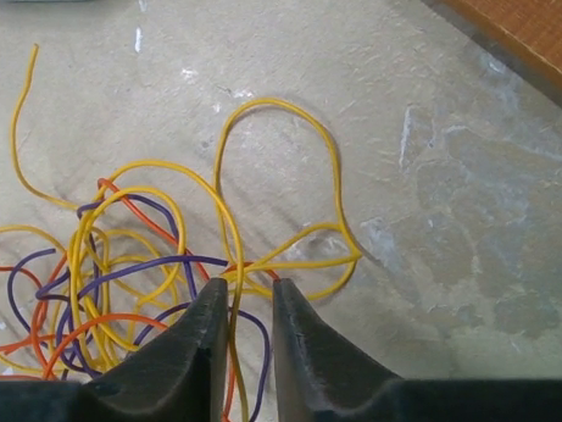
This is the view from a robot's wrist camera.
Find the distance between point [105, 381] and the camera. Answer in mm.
Roughly 76 mm from the viewpoint.
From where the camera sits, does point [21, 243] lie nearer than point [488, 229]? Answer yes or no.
No
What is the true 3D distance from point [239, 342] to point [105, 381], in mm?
129 mm
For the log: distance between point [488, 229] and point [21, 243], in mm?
Just about 191 mm.
